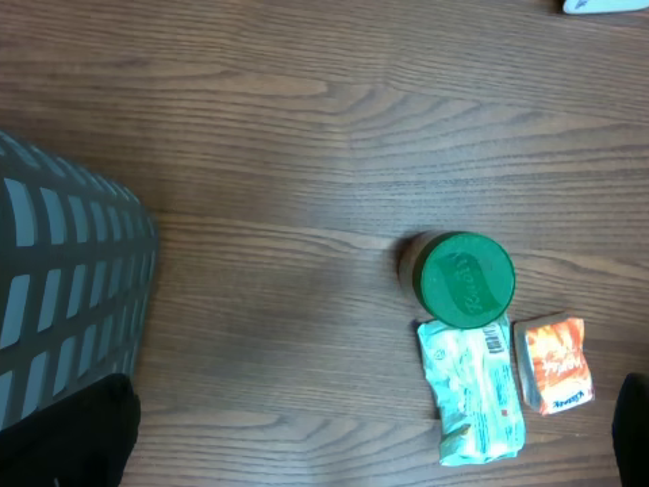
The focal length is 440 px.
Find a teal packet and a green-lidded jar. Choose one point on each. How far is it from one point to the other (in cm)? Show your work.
Teal packet: pixel (465, 353), depth ≈ 35.8 cm
Green-lidded jar: pixel (456, 269), depth ≈ 29.4 cm
Difference in the image plane ≈ 7.6 cm
Depth difference = 35.8 - 29.4 = 6.4 cm
Straight-line distance = √(difference in the image plane² + depth difference²) = √(7.6² + 6.4²) = 9.9 cm
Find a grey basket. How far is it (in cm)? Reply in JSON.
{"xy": [39, 236], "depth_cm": 16.0}
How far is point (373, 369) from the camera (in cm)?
38.0
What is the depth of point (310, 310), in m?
0.37
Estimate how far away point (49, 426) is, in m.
0.07
